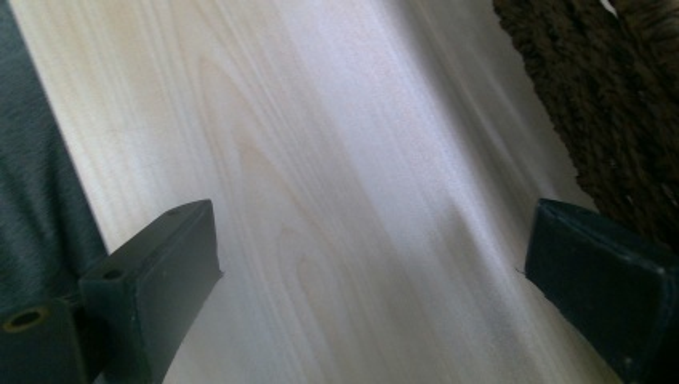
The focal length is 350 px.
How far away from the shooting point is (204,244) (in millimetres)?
87

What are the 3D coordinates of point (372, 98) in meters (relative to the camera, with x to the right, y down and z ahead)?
(0.014, -0.038, 0.141)

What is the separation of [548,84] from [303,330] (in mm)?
131

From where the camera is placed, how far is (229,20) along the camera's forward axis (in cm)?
14.8

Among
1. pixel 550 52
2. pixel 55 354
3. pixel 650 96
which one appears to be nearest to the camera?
pixel 55 354

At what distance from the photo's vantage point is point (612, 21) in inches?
3.60

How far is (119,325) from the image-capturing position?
59mm

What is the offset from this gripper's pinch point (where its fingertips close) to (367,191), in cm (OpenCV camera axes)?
(0.3, -0.7, 2.6)

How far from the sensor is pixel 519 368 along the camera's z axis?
5.11 inches

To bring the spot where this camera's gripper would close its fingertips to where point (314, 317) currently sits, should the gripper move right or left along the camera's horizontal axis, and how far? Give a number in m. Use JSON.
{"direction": "left", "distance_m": 0.018}

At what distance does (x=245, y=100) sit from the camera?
0.145 metres

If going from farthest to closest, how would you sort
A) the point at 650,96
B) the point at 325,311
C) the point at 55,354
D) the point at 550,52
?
1. the point at 325,311
2. the point at 550,52
3. the point at 650,96
4. the point at 55,354

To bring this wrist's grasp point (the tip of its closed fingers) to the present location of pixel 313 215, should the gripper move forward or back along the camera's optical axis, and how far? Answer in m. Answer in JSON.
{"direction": "forward", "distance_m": 0.028}

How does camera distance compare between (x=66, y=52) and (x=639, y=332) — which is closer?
(x=639, y=332)

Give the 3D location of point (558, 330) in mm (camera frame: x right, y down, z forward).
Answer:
(82, 52, 129)

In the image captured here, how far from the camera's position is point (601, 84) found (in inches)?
4.02

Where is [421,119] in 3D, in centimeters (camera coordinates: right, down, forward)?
(3.3, -2.9, 13.8)

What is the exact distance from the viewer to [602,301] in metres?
0.069

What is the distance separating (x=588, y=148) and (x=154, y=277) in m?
0.134

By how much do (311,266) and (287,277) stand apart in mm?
11

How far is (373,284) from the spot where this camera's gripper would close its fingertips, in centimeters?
3.9

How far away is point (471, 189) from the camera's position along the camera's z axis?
5.32 inches

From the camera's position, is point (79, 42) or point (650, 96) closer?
point (650, 96)

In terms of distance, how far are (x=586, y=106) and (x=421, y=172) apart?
5.7 centimetres

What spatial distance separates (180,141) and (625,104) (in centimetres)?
15.6

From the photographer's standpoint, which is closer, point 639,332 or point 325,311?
point 639,332
